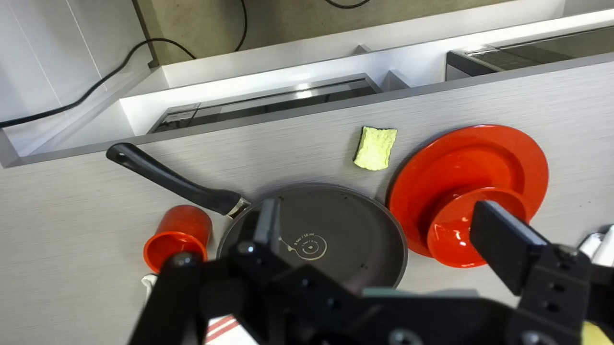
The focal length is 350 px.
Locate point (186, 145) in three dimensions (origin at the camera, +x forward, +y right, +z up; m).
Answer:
(0.523, -0.178, 0.040)

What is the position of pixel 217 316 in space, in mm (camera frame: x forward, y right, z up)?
(117, -30, -48)

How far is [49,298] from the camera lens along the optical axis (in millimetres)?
669

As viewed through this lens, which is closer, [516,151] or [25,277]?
[516,151]

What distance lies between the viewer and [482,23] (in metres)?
1.22

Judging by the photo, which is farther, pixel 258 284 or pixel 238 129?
pixel 238 129

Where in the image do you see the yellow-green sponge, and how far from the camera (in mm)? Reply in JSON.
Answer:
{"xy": [375, 148], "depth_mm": 530}

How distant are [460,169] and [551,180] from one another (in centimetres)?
16.8

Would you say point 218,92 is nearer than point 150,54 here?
Yes

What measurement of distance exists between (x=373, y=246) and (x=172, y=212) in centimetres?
34.4

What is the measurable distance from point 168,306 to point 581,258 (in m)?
0.13

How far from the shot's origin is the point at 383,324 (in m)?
0.08

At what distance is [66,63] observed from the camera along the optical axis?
2.520 ft

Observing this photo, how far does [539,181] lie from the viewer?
1.809ft

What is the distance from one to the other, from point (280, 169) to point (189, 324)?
1.531ft

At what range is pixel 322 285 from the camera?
0.301ft

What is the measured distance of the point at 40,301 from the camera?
0.67 meters

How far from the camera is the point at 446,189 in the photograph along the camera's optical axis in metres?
0.57
